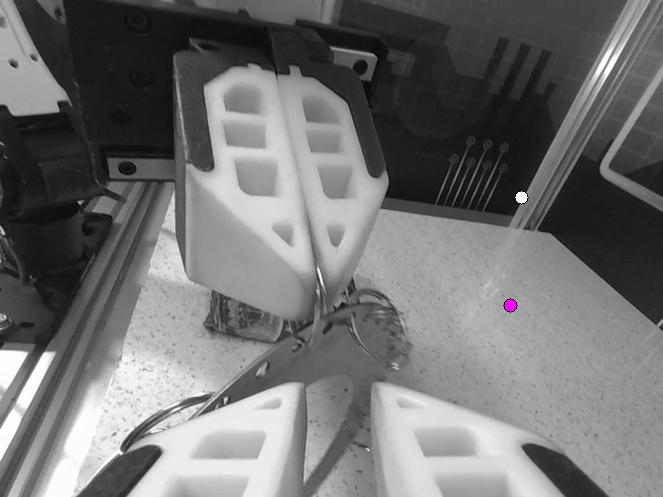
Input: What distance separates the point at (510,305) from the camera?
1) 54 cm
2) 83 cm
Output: 1) 54 cm
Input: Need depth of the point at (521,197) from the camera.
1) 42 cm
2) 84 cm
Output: 2) 84 cm
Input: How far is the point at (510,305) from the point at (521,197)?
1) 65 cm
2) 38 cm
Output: 2) 38 cm
